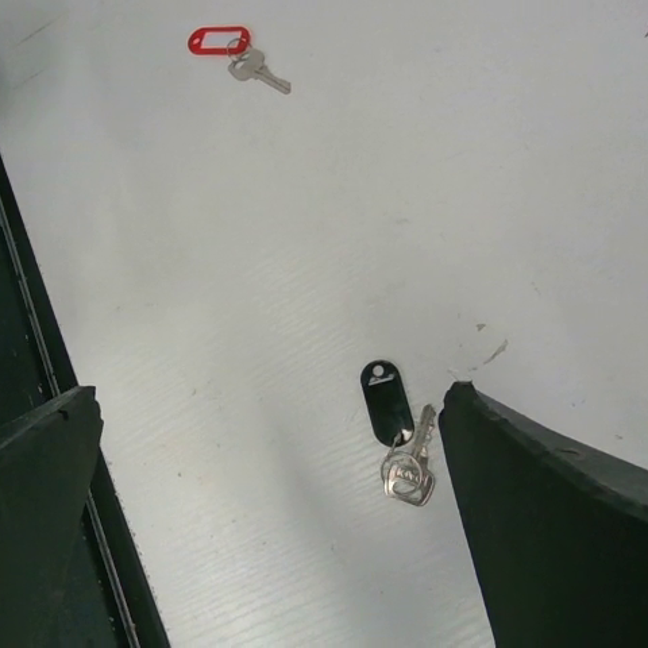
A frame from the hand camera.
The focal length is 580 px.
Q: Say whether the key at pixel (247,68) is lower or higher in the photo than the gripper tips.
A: Higher.
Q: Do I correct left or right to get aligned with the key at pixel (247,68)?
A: left
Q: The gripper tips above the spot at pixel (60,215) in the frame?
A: No.
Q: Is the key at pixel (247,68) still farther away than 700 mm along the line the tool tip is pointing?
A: No.
